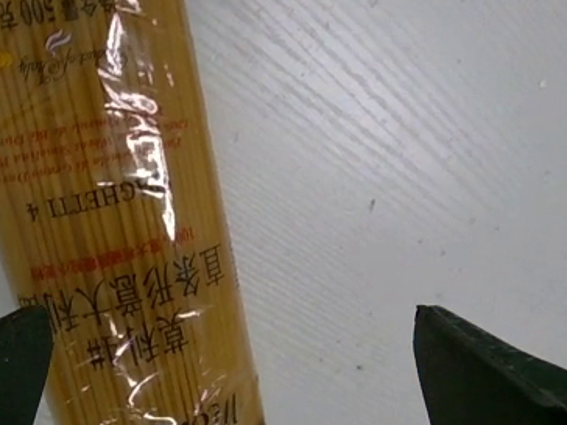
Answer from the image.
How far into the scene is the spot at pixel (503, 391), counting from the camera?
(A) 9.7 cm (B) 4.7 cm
A
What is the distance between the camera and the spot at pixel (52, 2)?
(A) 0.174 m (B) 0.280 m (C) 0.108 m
A
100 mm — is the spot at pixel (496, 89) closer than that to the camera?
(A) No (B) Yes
A
